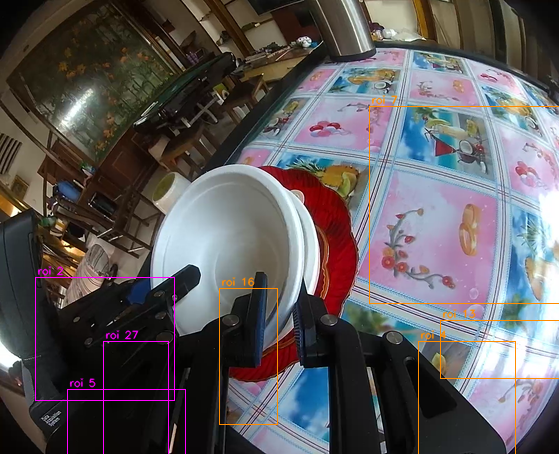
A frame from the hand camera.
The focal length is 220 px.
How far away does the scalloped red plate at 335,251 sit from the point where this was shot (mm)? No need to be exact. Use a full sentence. The scalloped red plate at 335,251 is at a depth of 156 millimeters.
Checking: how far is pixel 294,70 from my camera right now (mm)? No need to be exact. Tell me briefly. The camera is separated from pixel 294,70 by 446 millimeters.
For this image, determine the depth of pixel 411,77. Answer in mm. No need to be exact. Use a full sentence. Relative to the camera, pixel 411,77 sits at a depth of 266 millimeters.
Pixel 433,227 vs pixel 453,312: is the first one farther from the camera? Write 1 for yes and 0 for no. 1
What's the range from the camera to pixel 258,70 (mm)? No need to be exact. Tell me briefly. The distance from the camera to pixel 258,70 is 1997 millimeters.
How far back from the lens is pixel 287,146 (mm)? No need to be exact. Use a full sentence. Seen from the camera, pixel 287,146 lies at a depth of 295 millimeters.
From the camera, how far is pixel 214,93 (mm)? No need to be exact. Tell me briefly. From the lens, pixel 214,93 is about 1698 millimeters away.
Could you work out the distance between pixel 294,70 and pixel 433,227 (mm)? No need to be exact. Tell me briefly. distance from pixel 294,70 to pixel 433,227 is roughly 505 millimeters
